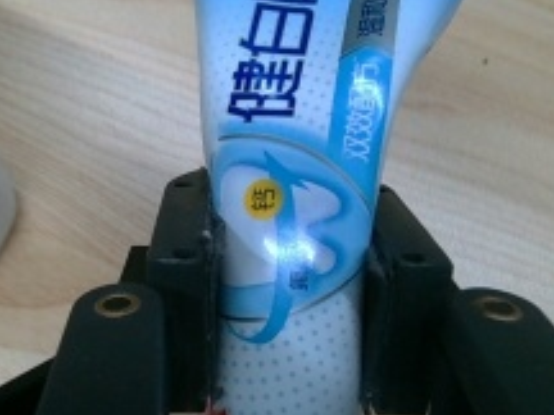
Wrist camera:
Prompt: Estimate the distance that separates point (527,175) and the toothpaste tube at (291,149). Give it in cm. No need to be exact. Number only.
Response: 13

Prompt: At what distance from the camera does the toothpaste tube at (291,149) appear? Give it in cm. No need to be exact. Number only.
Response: 8

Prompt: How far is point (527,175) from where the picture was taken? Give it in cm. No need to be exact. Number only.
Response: 19

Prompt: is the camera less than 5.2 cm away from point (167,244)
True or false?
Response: False.

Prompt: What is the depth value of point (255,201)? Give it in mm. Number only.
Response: 82

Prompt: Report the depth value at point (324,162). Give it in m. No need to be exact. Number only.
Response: 0.08

